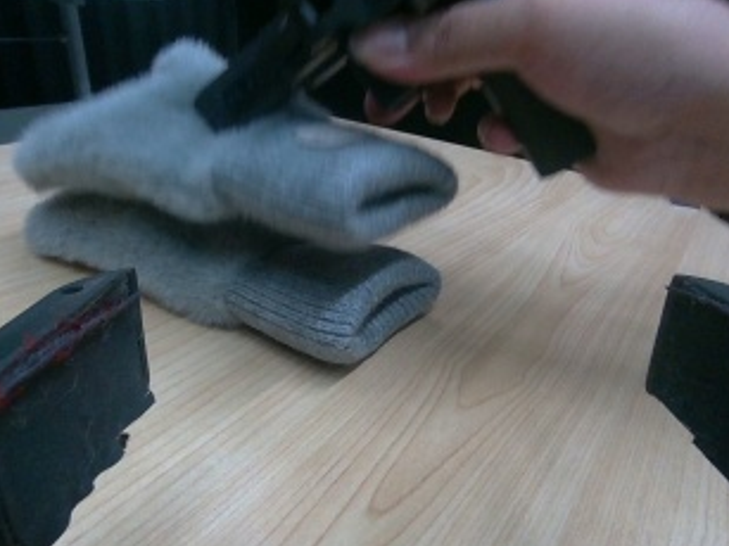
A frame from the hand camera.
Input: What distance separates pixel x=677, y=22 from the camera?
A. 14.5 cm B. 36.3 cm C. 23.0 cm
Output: A
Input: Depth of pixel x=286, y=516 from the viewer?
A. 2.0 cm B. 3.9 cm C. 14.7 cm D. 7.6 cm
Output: C
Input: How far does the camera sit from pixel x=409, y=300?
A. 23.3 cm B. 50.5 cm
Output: A
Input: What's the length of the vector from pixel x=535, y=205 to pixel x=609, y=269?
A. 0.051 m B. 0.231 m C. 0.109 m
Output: C
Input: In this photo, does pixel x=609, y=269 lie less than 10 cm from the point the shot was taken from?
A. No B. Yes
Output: A
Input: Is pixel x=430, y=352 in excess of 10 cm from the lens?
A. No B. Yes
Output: B
